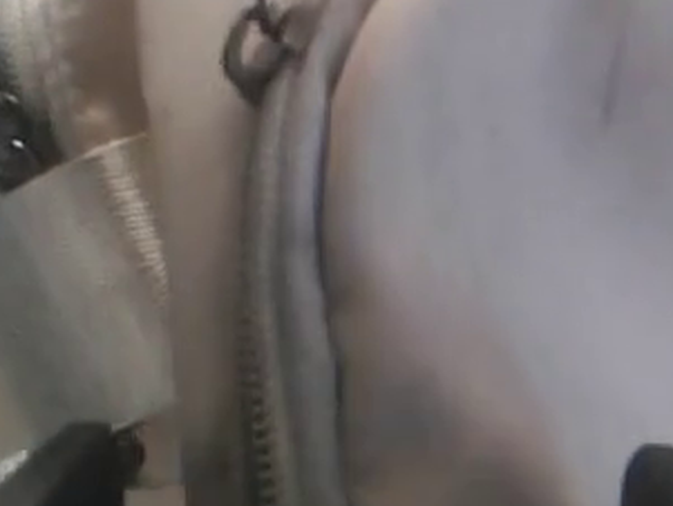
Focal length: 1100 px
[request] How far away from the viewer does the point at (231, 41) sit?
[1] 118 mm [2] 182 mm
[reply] [1]
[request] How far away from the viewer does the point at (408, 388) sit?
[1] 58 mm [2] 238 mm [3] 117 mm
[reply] [3]
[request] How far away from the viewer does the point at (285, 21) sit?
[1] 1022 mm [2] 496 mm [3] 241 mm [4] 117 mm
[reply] [4]
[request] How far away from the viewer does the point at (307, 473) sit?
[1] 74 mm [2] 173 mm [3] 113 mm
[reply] [3]
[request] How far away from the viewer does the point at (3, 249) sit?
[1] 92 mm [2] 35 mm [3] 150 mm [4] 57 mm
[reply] [3]
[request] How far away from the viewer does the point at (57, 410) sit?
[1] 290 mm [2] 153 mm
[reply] [2]
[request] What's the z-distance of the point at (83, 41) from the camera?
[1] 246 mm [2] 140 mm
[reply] [2]
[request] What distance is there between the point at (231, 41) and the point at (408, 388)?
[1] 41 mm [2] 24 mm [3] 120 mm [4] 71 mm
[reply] [1]
